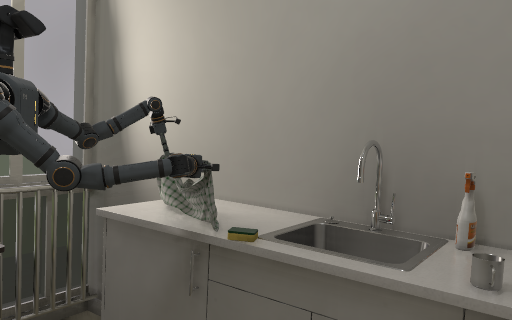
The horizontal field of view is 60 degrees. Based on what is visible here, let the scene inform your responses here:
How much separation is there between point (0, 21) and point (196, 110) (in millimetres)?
1167

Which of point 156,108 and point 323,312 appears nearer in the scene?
point 323,312

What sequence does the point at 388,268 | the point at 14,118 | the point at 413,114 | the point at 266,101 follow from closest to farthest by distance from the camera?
the point at 14,118, the point at 388,268, the point at 413,114, the point at 266,101

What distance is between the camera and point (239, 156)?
2262 millimetres

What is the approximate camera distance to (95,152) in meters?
2.96

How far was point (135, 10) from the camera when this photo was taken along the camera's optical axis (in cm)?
269.0

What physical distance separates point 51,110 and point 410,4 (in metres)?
1.43

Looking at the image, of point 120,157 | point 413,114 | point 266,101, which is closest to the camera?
point 413,114

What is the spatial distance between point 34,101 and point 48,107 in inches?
6.25

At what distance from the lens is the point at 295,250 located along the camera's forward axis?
1.43m

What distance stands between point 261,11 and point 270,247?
1230mm

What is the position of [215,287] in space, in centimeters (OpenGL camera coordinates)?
(-14.6, -45.9, -160.8)

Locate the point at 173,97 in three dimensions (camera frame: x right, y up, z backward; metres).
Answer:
(-0.466, 0.353, -2.524)

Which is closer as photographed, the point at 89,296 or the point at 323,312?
the point at 323,312

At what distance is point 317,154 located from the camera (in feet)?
6.58

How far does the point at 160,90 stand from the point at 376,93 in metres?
1.29

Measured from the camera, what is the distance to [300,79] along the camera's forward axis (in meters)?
2.04

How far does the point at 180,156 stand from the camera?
4.452 ft

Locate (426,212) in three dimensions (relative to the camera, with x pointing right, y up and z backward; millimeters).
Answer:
(663, -204, -1737)

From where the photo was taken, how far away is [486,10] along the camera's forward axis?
5.240 feet

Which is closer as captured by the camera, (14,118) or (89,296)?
(14,118)

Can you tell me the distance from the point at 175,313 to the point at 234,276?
1.151 ft

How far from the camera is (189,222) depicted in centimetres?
175.6
